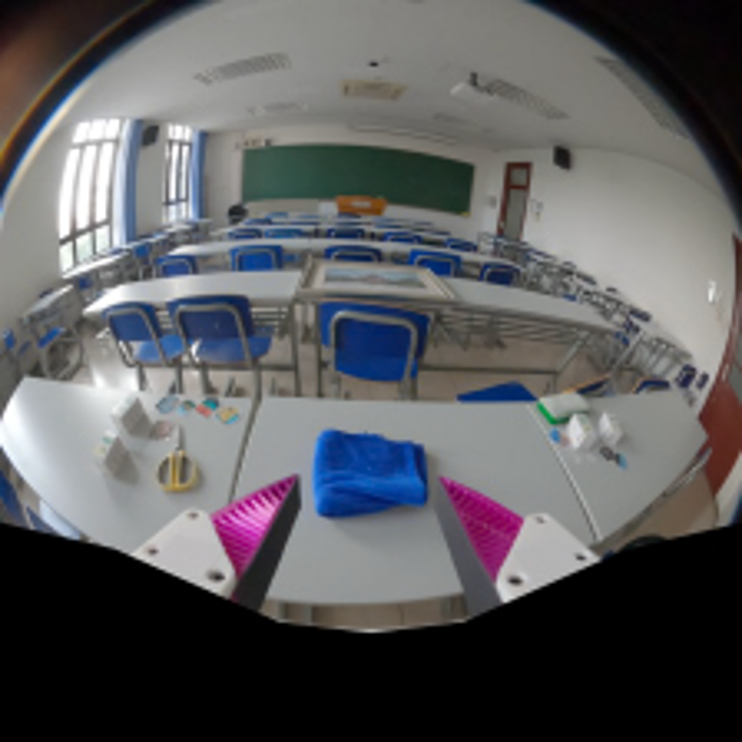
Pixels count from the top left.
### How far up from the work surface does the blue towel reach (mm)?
49 millimetres.

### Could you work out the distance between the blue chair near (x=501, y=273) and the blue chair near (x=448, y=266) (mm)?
435 millimetres.

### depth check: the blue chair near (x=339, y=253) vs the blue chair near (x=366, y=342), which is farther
The blue chair near (x=339, y=253).

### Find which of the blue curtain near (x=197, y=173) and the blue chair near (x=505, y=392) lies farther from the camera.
The blue curtain.

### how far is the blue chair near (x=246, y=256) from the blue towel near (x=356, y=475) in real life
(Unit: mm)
1905 millimetres.

